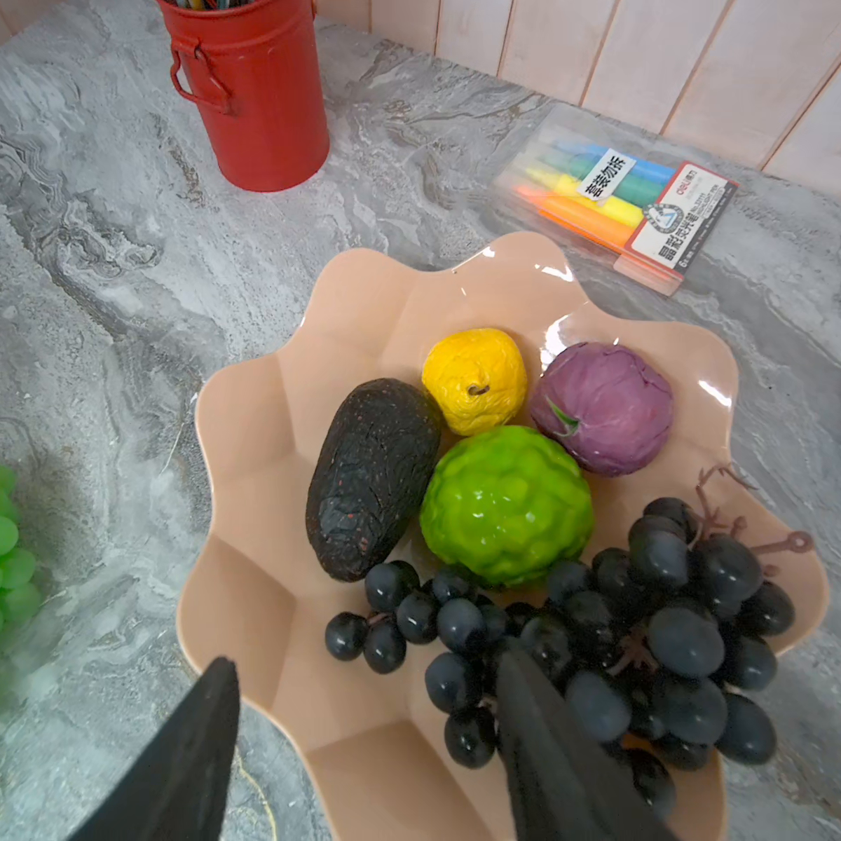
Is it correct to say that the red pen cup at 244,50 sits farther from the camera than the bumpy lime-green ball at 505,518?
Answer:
yes
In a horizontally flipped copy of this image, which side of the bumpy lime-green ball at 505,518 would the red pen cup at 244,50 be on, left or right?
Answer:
right
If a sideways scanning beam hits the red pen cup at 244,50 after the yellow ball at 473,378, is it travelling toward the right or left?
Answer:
left
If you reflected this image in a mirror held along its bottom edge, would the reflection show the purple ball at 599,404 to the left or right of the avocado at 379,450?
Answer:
right
